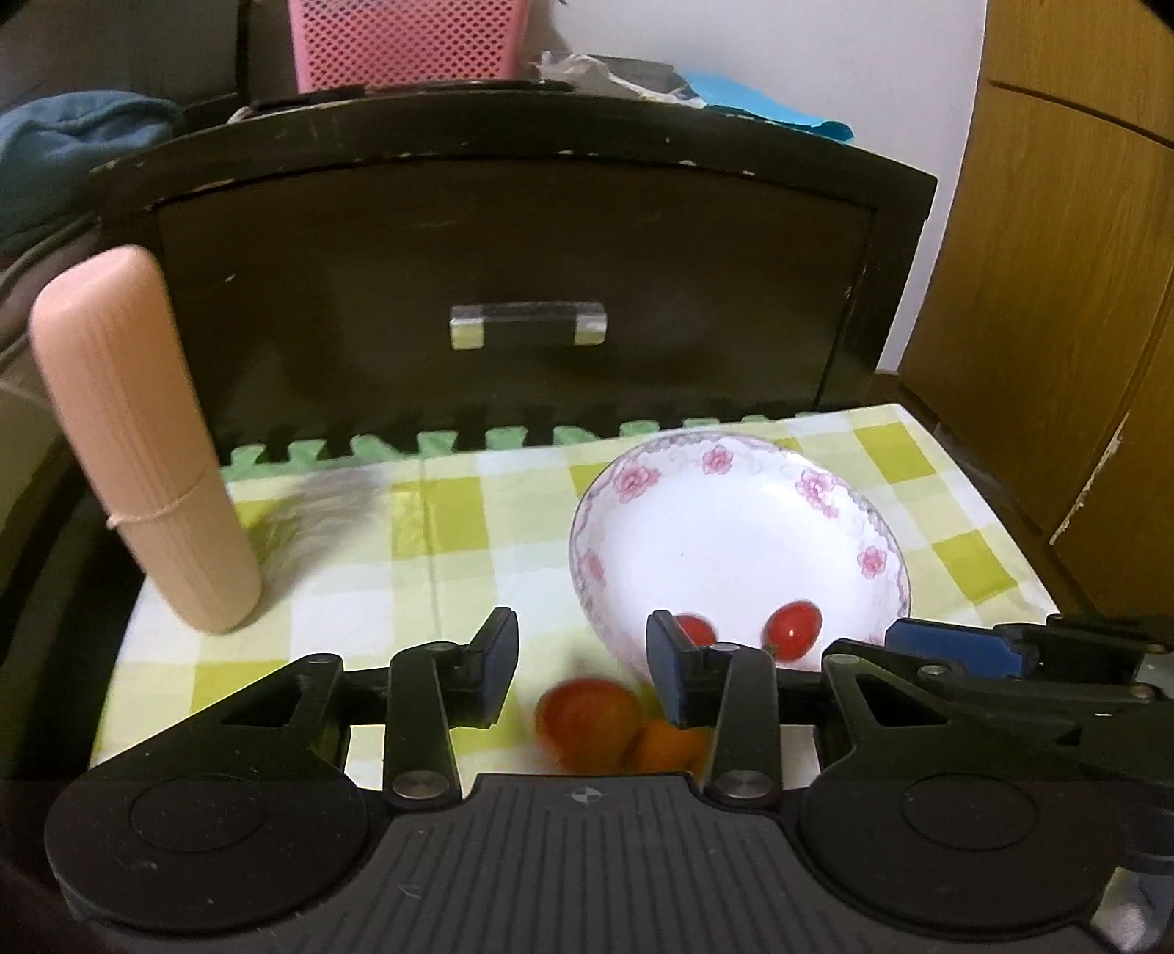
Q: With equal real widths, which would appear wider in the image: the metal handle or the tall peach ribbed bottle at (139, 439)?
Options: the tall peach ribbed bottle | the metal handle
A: the tall peach ribbed bottle
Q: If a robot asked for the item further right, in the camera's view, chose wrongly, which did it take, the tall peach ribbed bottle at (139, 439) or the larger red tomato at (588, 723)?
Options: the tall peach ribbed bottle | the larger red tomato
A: the tall peach ribbed bottle
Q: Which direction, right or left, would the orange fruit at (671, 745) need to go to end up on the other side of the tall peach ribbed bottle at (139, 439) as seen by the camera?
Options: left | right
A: left
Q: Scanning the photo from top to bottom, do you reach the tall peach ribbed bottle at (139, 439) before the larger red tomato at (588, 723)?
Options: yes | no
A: yes
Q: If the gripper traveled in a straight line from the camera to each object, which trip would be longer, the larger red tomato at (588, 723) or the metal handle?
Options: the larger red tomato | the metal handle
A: the metal handle
